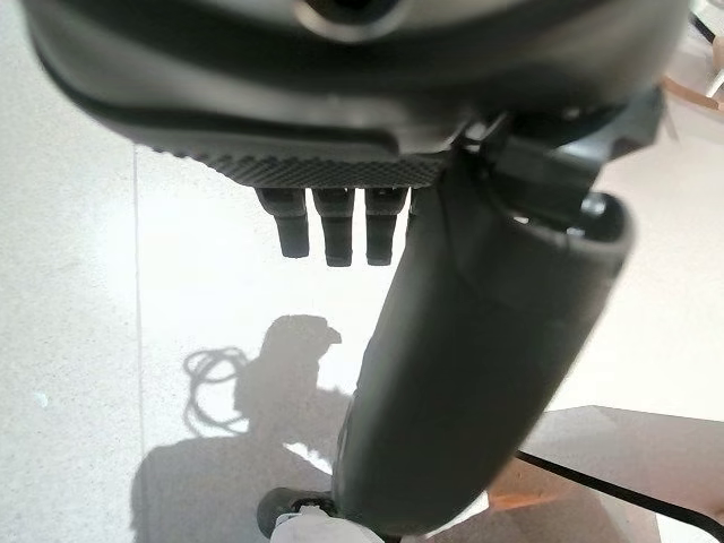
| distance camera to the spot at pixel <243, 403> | 48.9 cm |
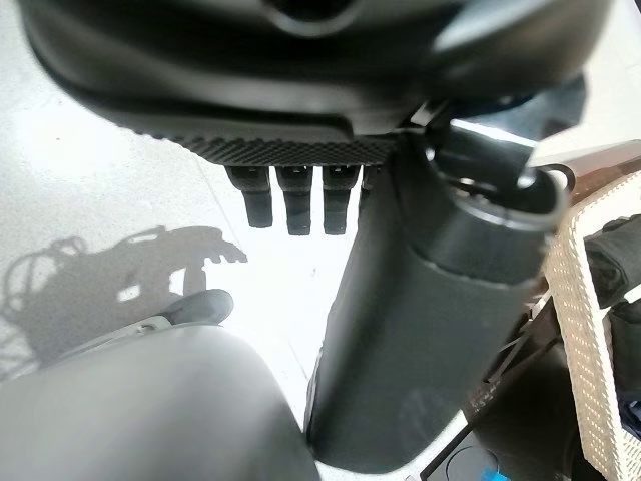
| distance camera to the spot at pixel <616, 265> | 52.5 cm |
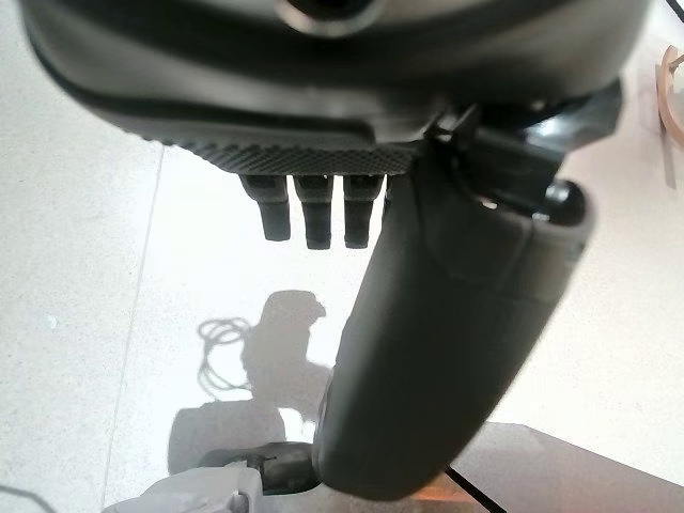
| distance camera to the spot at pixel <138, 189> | 58.1 cm |
